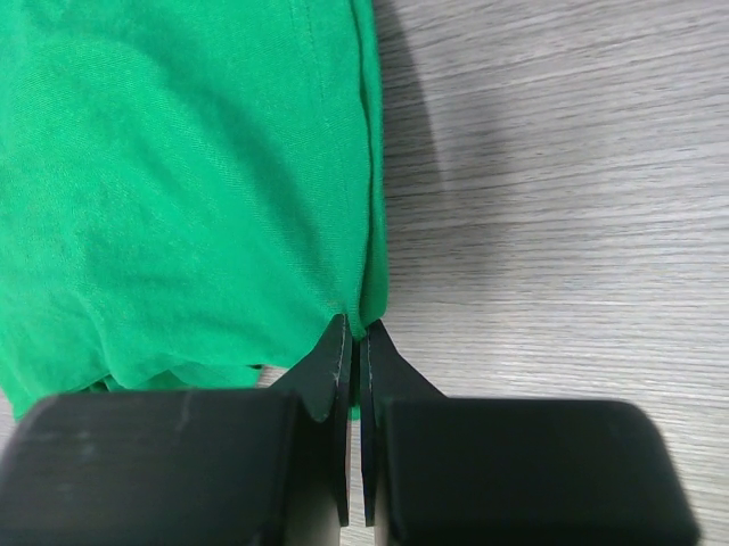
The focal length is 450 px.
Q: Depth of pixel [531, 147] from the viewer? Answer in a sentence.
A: Relative to the camera, pixel [531, 147] sits at a depth of 14.8 centimeters.
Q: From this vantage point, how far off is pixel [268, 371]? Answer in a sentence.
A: The range from the camera to pixel [268, 371] is 21.8 centimeters.
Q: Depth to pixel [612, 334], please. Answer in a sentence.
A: The z-distance from the camera to pixel [612, 334] is 15.8 centimeters.
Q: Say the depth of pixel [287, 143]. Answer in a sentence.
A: The depth of pixel [287, 143] is 16.7 centimeters.
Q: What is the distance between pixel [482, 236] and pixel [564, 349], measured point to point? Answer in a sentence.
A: The segment joining pixel [482, 236] and pixel [564, 349] has a length of 5.3 centimeters.
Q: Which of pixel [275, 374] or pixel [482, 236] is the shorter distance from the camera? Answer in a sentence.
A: Of pixel [275, 374] and pixel [482, 236], the shallower in depth is pixel [482, 236].
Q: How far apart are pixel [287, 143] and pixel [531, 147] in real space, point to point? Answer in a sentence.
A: A string stretched from pixel [287, 143] to pixel [531, 147] would measure 8.7 centimeters.
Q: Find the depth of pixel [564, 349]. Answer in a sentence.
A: Pixel [564, 349] sits 16.6 centimeters from the camera.
